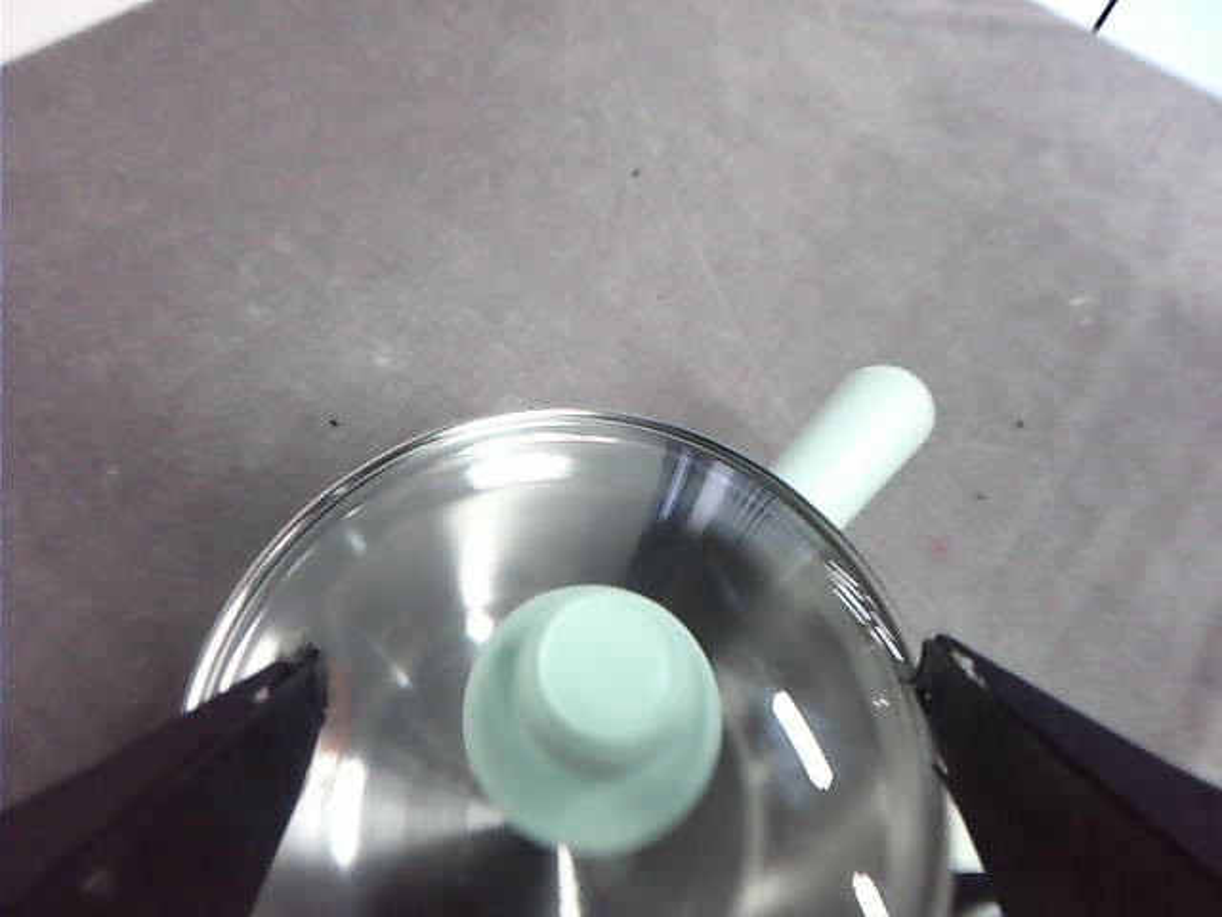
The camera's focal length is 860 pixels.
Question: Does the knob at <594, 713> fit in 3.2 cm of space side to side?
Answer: nope

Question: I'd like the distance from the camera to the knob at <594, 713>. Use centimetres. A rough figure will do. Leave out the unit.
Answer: 15

